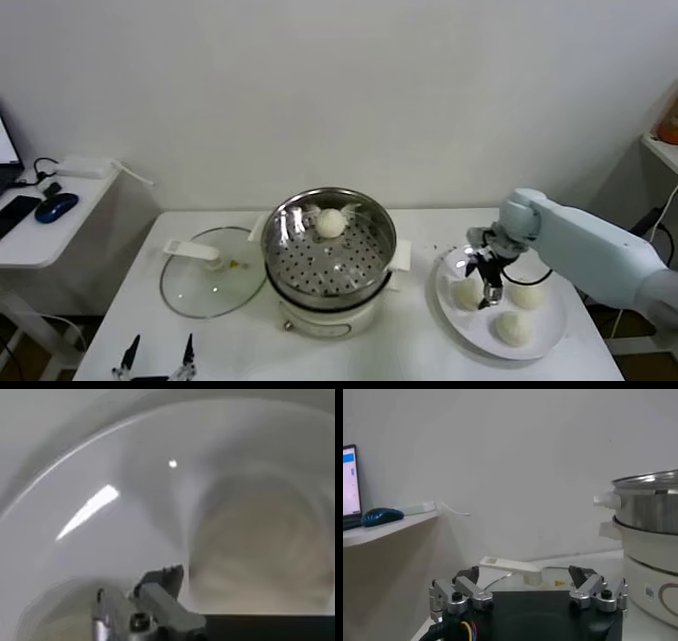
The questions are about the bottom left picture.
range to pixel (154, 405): 10.0 inches.
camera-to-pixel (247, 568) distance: 9.9 inches.
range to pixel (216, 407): 8.9 inches.
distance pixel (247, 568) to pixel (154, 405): 4.4 inches.
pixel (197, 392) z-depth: 9.9 inches.
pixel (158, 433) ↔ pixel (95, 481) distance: 1.7 inches.
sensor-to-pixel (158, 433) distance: 9.2 inches.
